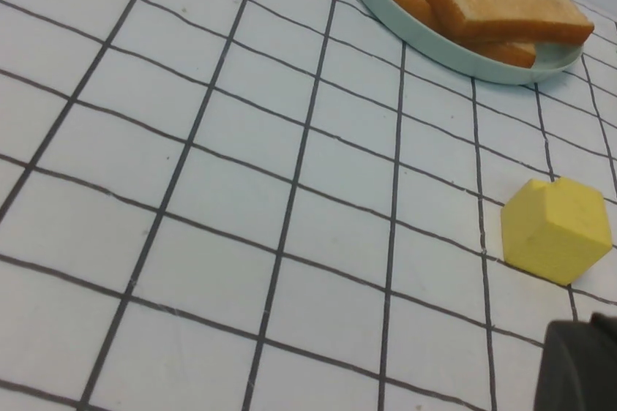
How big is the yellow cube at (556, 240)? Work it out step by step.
True size: about 4.9 cm
Opposite edges: (553, 182), (559, 285)
Apparent size = sqrt((559 - 553)^2 + (285 - 182)^2) = 103 px
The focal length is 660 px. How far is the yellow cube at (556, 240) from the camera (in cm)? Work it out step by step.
Depth = focal length * true size / apparent size = 660 * 4.9 / 103 = 31.4 cm
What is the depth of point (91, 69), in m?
0.277
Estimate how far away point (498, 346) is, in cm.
27.2
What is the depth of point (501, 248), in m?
0.313
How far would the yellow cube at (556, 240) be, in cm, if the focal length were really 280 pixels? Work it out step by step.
Depth = focal length * true size / apparent size = 280 * 4.9 / 103 = 13.3 cm
